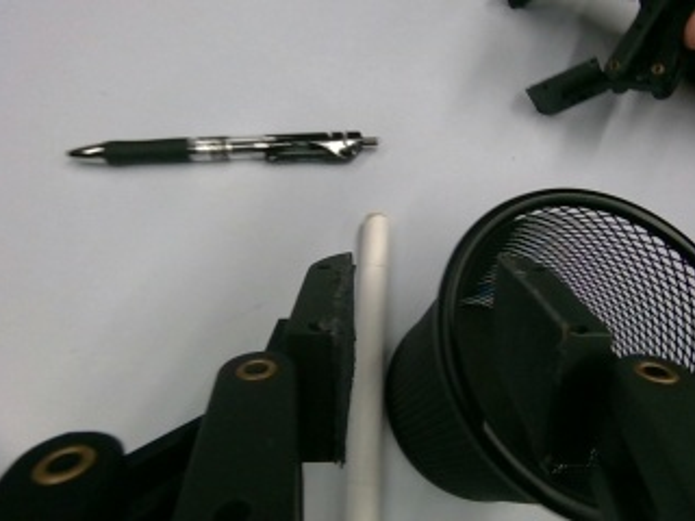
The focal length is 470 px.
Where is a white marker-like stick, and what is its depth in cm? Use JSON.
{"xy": [365, 411], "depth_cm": 19.1}
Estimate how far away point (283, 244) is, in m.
0.226
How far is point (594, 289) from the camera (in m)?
0.169
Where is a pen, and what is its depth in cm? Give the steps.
Pixel: (331, 146)
Edge pixels: (72, 157), (376, 145)
Span in the image = sqrt((376 - 72)^2 + (157 - 145)^2) = 304 px
Real span: about 14.9 cm
Distance from the camera = focal length * real span / span in the image = 470 * 14.9 / 304 = 23.0 cm
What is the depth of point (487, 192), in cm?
25.7
